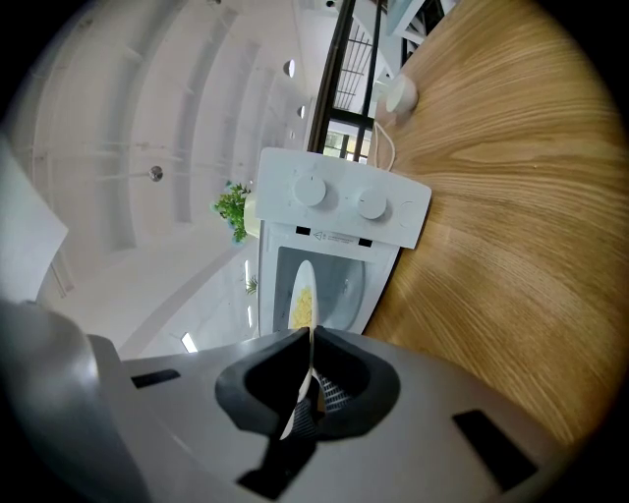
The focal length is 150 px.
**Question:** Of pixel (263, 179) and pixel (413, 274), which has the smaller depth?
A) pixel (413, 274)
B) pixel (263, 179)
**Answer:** B) pixel (263, 179)

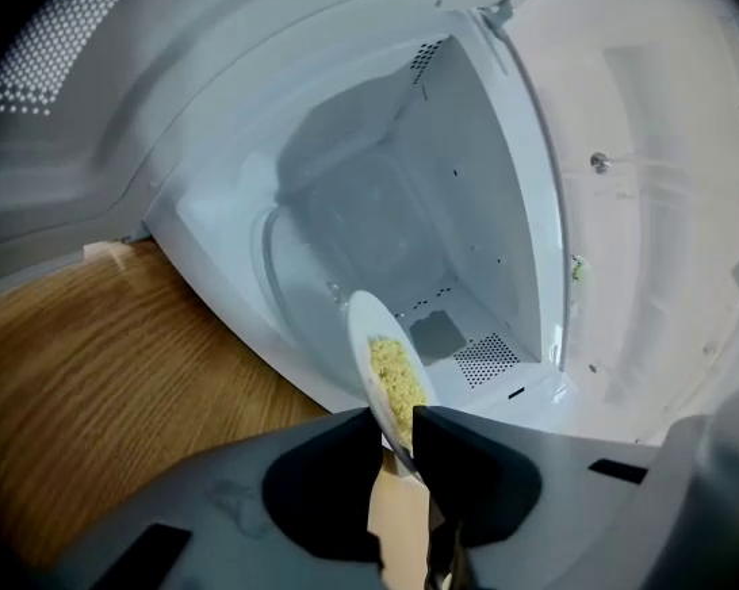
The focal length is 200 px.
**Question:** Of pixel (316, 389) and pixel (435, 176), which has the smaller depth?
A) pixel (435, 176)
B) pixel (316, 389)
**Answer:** B) pixel (316, 389)

